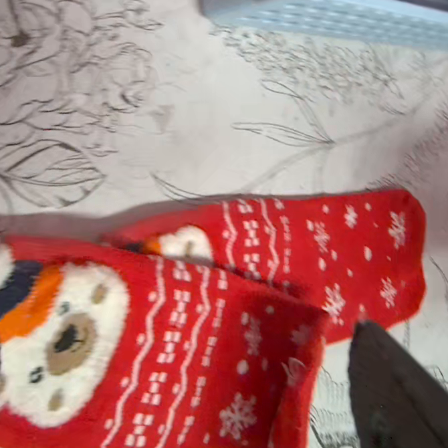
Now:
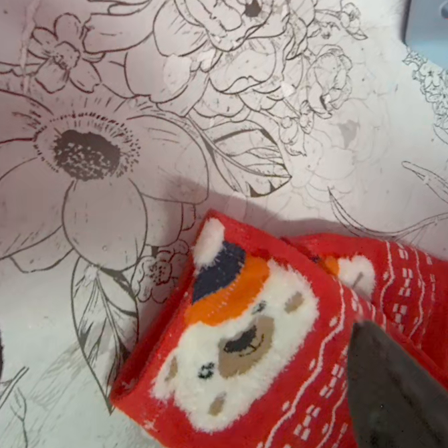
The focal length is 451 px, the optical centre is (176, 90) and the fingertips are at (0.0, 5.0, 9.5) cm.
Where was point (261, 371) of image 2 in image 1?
[95, 359]
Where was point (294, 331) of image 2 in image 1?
[112, 317]
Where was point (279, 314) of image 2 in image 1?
[88, 308]
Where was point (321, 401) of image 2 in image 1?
[164, 367]
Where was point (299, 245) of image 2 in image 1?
[114, 237]
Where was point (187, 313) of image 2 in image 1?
out of view
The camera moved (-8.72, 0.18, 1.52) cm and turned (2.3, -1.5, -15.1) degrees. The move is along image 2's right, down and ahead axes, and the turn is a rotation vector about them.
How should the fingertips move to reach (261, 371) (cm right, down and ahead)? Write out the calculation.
Same point in image 1: (95, 359)
Lens distortion: small
Without the rotation = (95, 359) rotated by (-2.3, 1.5, 15.1) degrees = (35, 352)
Parallax in x = 35 - 261 = -226 px
Pixels from centre = 35 - 176 = -141 px
Depth = (focal length * move right - pixels from centre * move ahead) / parallax = (451 * (-8.72) - (-141) * 1.52) / (-226) = (-3932.72 - (-214.32)) / (-226) = -3718.4 / (-226) = 16.5 cm
Right of the camera ~ 3.2 cm
Down from the camera ~ 9.7 cm
Offset = (right, down, depth) - fingertips = (3.2, 9.7, 16.5) - (0.0, 5.0, 9.5) = (3.2, 4.7, 7.0) cm
Between the fingers? no
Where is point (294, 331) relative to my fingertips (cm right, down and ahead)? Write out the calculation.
Same point in image 1: (112, 317)
Lens distortion: small
Without the rotation = (112, 317) rotated by (-2.3, 1.5, 15.1) degrees = (63, 315)
Parallax in x = 63 - 294 = -231 px
Pixels from centre = 63 - 176 = -113 px
Depth = (focal length * move right - pixels from centre * move ahead) / parallax = (451 * (-8.72) - (-113) * 1.52) / (-231) = (-3932.72 - (-171.76)) / (-231) = -3760.96 / (-231) = 16.3 cm
Right of the camera ~ 4.3 cm
Down from the camera ~ 8.2 cm
Offset = (right, down, depth) - fingertips = (4.3, 8.2, 16.3) - (0.0, 5.0, 9.5) = (4.3, 3.2, 6.8) cm
Between the fingers? no
